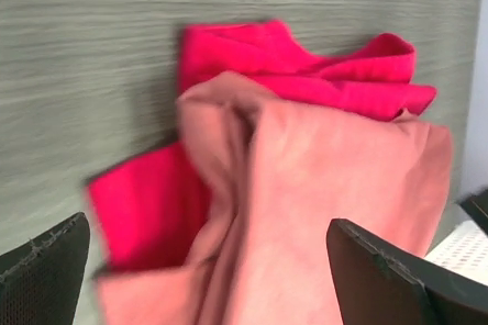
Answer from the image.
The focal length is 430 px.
How far must the end effector move forward until its tips are level with the salmon shirt near (309, 269)? Tell me briefly.
1.1 in in the pointing direction.
Is the salmon shirt near (309, 269) sitting left or right of the fingertips? Tell me briefly.
Hmm, right.
